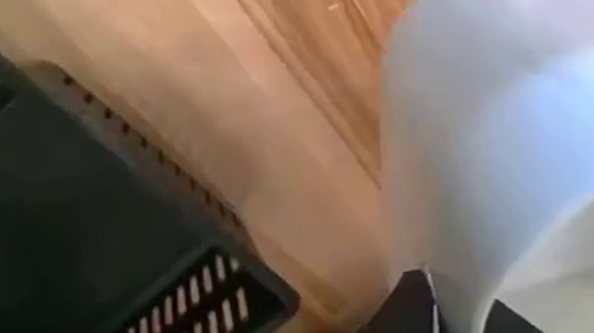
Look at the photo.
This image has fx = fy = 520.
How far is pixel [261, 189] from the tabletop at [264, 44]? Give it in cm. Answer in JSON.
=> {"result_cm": 5.7}
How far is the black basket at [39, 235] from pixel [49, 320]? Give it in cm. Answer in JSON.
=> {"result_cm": 4.1}
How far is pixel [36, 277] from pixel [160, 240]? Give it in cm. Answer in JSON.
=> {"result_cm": 5.0}
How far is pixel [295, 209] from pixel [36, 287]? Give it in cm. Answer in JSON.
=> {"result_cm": 10.4}
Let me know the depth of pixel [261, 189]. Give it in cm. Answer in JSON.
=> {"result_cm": 21.4}
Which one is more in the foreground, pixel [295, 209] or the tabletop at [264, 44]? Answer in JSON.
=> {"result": "tabletop at [264, 44]"}
